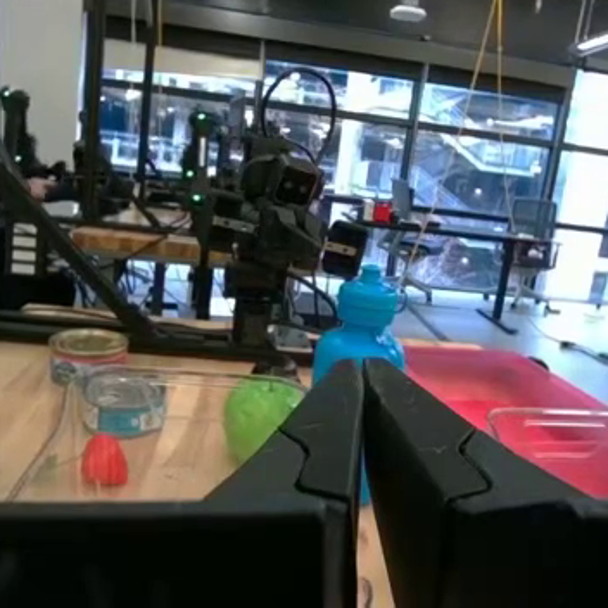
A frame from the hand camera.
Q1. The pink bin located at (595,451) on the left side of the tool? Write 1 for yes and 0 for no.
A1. 0

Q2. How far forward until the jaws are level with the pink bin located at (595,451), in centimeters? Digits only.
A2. 29.7

